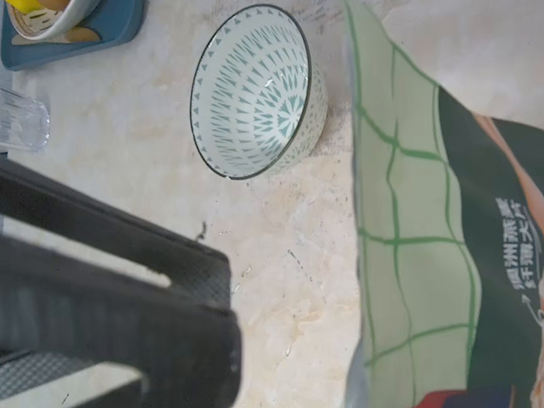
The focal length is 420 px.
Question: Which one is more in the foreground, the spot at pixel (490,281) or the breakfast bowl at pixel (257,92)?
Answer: spot at pixel (490,281)

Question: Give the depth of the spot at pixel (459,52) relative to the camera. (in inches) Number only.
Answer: 10.8

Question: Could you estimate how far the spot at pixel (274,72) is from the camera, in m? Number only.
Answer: 0.367

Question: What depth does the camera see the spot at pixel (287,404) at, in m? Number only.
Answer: 0.345

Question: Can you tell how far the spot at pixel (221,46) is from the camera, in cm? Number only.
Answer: 35.5

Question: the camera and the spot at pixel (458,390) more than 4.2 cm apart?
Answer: yes

